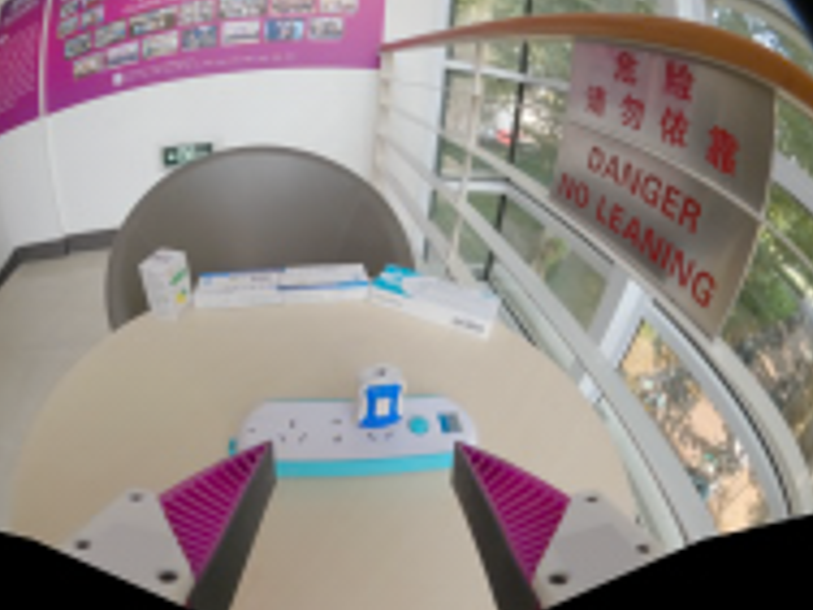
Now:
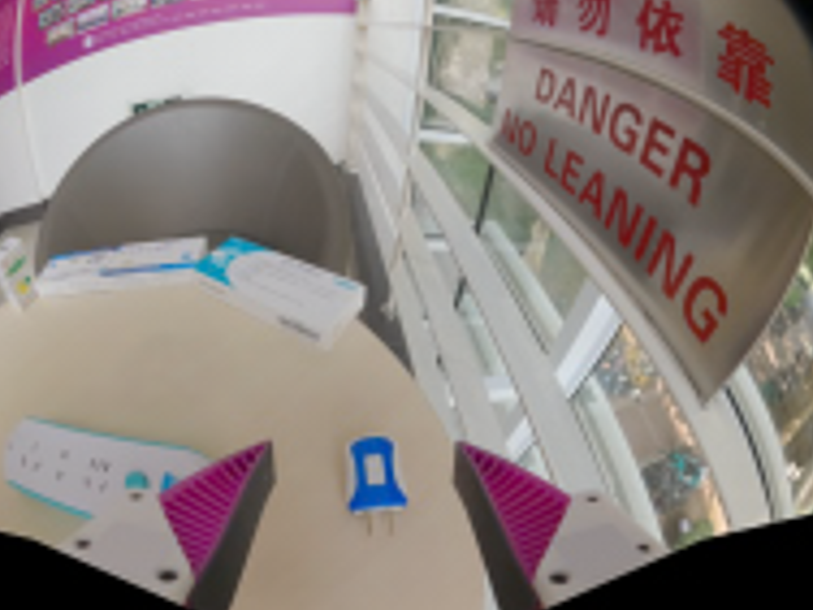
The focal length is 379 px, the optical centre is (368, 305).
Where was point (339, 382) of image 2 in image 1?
[502, 356]
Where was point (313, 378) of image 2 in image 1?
[485, 355]
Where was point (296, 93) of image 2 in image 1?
[323, 144]
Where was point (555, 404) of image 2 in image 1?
[613, 377]
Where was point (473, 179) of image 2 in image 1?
hidden
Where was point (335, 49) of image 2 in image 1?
[359, 103]
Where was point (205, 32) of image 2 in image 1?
[237, 80]
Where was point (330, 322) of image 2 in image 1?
[487, 320]
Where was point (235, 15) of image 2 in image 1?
[266, 65]
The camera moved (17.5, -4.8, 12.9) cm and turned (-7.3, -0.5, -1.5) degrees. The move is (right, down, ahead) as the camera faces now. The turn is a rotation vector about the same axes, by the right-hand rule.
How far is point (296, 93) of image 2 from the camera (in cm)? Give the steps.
In image 1: (323, 144)
Lens distortion: too large to triangulate
Depth by eye ~ 180.8 cm
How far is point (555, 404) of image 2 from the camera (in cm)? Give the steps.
In image 1: (613, 377)
Lens distortion: too large to triangulate
Depth by eye ~ 35.7 cm
